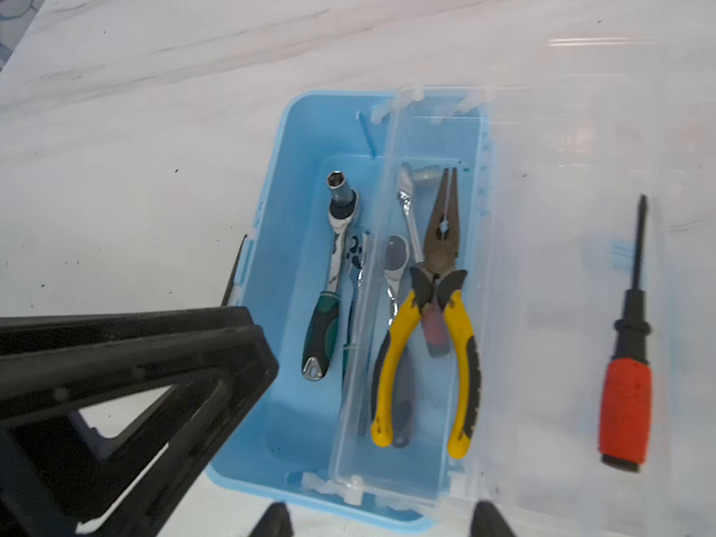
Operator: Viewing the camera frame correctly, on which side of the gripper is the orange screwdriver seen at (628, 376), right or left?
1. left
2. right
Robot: 2
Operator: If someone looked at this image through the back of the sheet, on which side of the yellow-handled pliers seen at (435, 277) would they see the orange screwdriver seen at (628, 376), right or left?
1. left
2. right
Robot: 1
